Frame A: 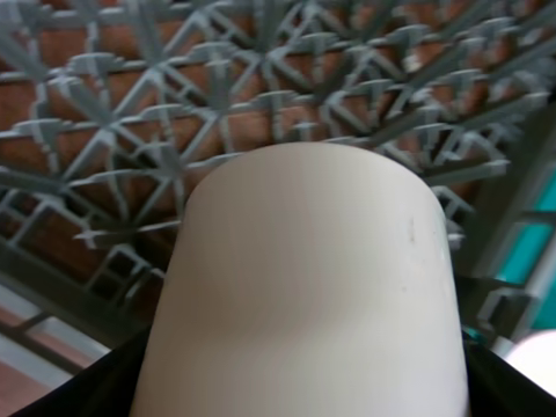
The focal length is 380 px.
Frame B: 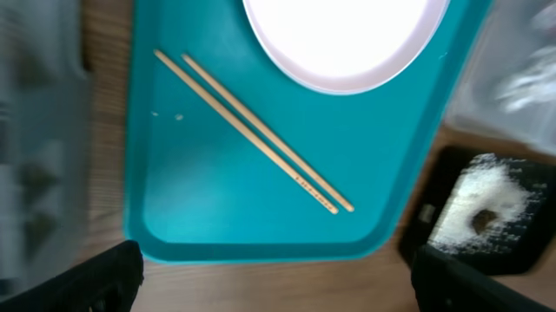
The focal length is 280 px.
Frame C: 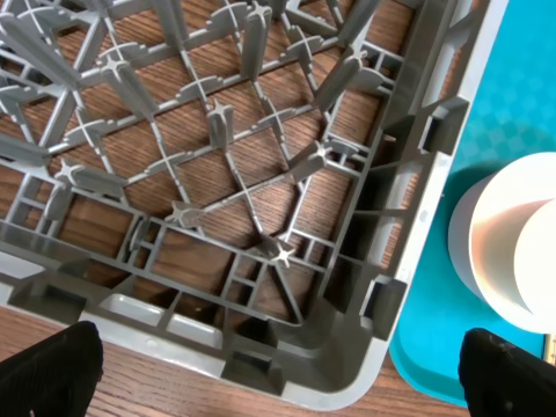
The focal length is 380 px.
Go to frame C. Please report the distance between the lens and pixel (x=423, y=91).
Approximately 22.2cm.
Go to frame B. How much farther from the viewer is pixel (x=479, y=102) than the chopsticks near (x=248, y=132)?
Pixel (x=479, y=102) is 6.1cm farther back.
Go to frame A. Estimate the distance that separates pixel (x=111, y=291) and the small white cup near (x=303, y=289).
They're about 22.6cm apart.
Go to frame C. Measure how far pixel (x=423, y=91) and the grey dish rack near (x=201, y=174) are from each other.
~15.4cm
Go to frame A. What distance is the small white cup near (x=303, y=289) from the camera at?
6.5cm, roughly.
